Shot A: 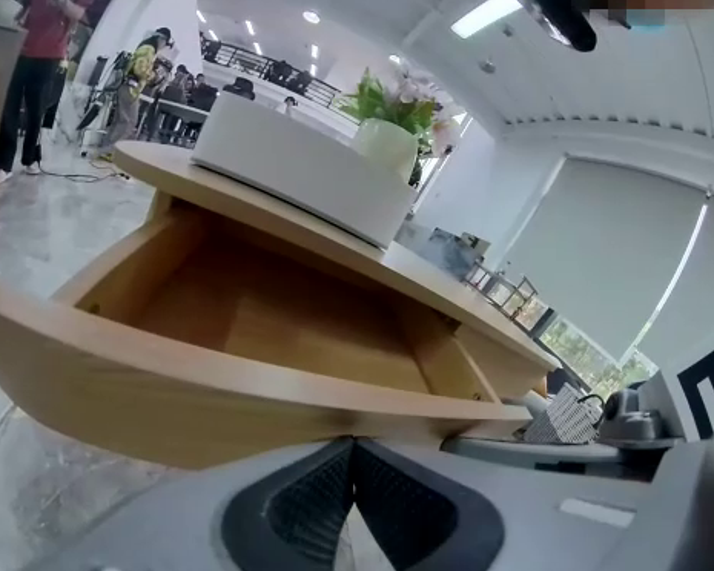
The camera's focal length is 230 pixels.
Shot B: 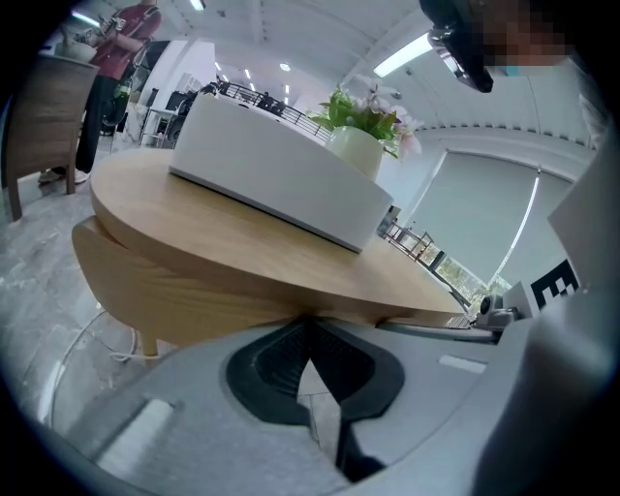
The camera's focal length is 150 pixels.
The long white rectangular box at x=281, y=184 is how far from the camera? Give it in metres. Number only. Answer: 0.13
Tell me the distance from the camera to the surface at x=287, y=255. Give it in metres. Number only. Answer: 0.09
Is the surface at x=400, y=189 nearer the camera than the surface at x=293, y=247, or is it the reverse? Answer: surface at x=293, y=247
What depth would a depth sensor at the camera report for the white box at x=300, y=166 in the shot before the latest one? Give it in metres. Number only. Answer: 0.23
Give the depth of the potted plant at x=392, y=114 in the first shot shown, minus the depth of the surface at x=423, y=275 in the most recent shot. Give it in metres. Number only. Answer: -0.11
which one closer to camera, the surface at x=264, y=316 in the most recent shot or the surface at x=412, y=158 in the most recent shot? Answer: surface at x=264, y=316 in the most recent shot
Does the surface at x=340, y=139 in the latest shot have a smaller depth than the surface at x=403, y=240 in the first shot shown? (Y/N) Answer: Y
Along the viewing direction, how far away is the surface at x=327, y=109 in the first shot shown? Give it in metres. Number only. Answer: 7.02
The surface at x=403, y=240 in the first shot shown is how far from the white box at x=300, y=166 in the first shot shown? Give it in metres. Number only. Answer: 4.31
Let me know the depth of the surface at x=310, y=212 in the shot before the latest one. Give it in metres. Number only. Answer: 0.26
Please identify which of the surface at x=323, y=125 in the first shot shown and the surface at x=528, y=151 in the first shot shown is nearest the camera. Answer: surface at x=528, y=151 in the first shot shown
